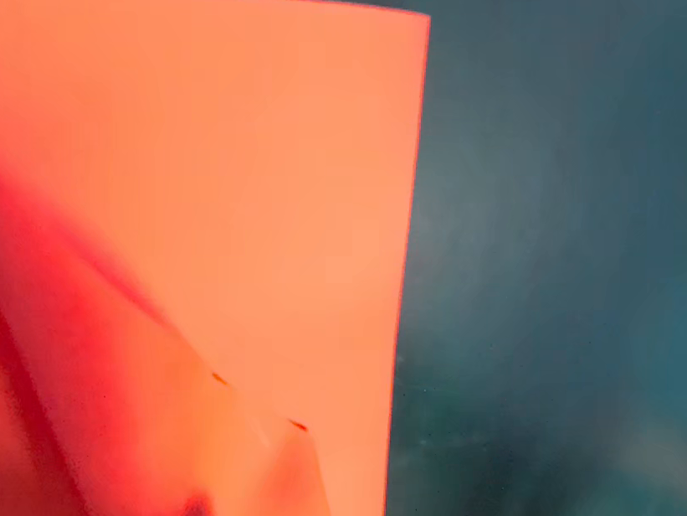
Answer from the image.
(1) Please verify whether the lens is less than 7 centimetres from pixel 529,337. (yes/no)
Solution: No.
(2) So how far is pixel 79,56 from pixel 83,244 (cm)? Leave out the unit.
Solution: 2.3
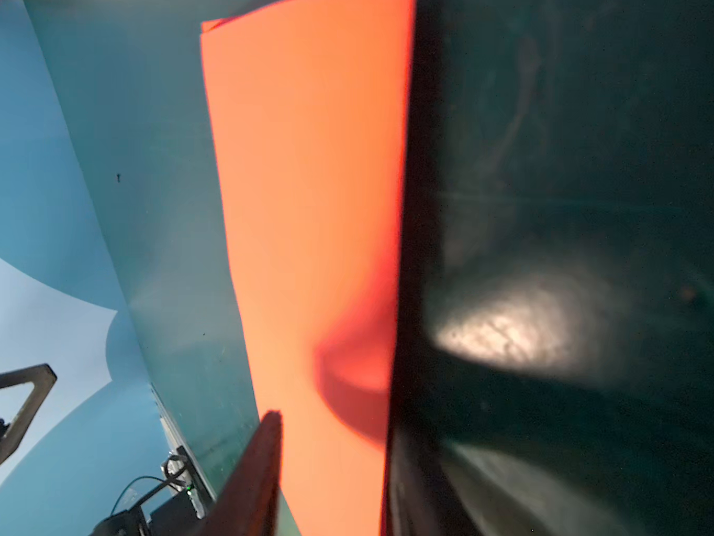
(3) Please verify whether the lens is less than 140 centimetres from pixel 41,165. (yes/no)
Solution: Yes.
(4) So how far is pixel 259,403 from pixel 468,201 (cm)? Leave out the unit.
Solution: 16.1
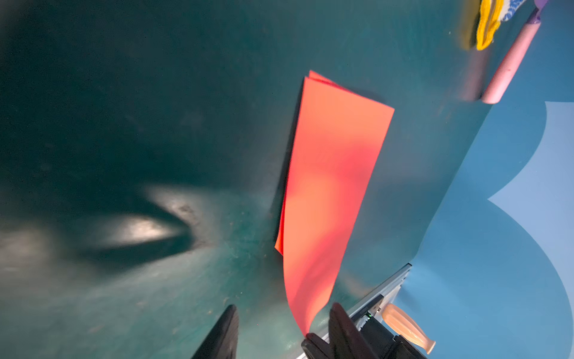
(5) Please verify whether the lens is less than 4 centimetres from pixel 203,95. (yes/no)
Solution: No.
(6) So how far is pixel 150,28 from pixel 125,221 (cm)? Leave out the unit.
Solution: 6.7
